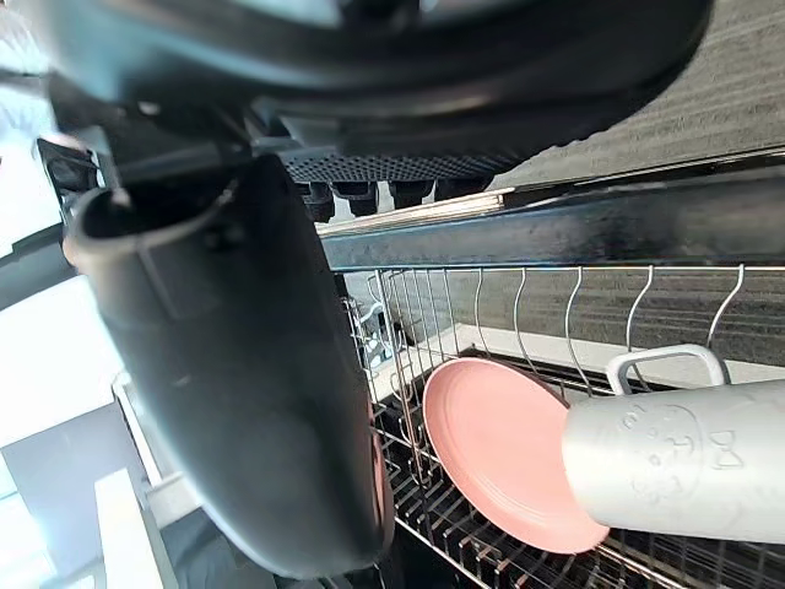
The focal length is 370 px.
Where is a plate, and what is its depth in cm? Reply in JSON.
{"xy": [494, 422], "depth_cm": 36.6}
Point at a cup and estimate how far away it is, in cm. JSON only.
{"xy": [688, 463], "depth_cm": 16.3}
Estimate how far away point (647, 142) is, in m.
0.56
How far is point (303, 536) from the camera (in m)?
0.07
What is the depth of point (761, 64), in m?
0.44
